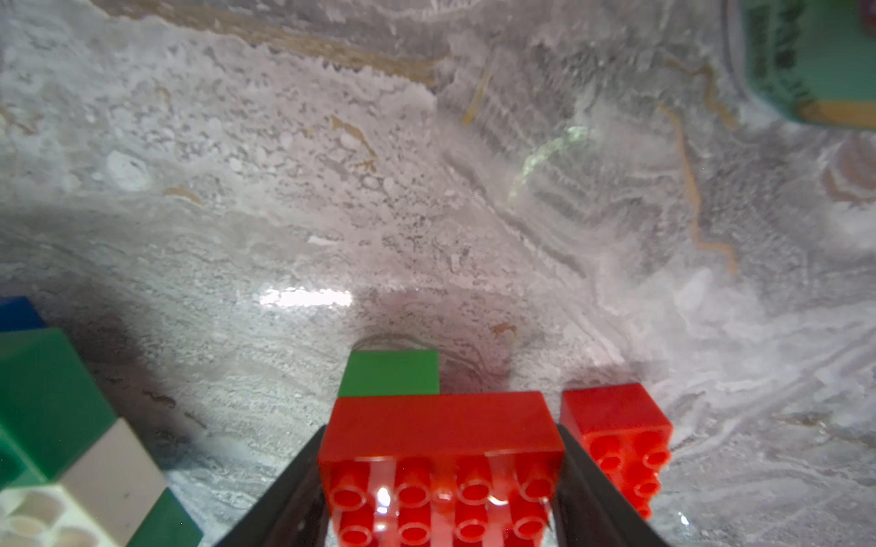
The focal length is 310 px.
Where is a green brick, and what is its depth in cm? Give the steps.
Location: (388, 379)
Edge pixels: (344, 374), (438, 370)
Size in pixels = sqrt((438 - 344)**2 + (374 - 370)**2) = 94 px
True size ~ 3.2 cm
Depth = focal length * true size / size in pixels = 310 * 3.2 / 94 = 10.6 cm
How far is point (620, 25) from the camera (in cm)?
7.4
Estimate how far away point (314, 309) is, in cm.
10.4
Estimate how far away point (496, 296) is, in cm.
10.4
